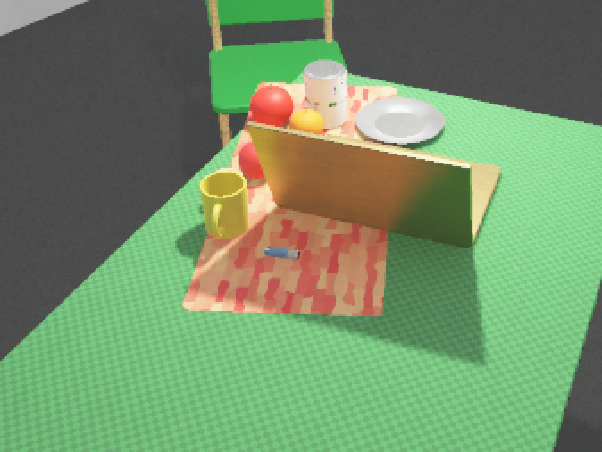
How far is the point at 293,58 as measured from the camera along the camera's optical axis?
109.76 inches

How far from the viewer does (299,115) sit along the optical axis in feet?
4.846

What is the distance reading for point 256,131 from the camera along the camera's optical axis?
1.192 m

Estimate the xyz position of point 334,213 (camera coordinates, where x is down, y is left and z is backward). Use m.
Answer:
(-0.020, -0.053, -1.309)

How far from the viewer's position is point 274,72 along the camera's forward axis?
2712mm

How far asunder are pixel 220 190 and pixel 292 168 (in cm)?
14.0

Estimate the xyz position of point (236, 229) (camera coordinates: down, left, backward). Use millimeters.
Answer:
(4, 97, -1295)

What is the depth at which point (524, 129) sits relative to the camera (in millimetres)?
1512

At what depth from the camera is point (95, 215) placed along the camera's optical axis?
114.94 inches

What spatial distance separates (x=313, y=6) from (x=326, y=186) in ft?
5.548

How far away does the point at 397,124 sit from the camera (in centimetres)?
153.6

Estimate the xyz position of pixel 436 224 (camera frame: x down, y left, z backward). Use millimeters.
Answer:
(-3, -200, -1226)

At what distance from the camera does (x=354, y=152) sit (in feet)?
3.762

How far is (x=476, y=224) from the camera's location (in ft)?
4.199
